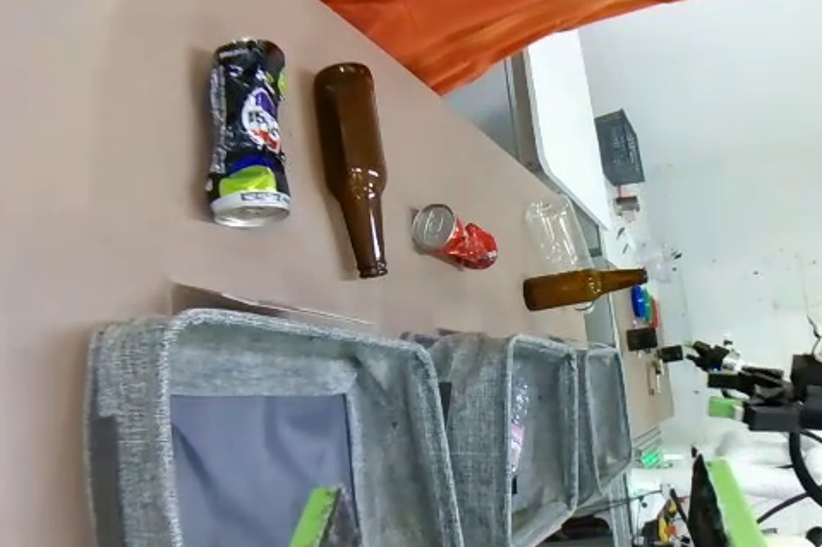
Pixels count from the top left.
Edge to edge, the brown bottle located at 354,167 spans 5.4 cm.
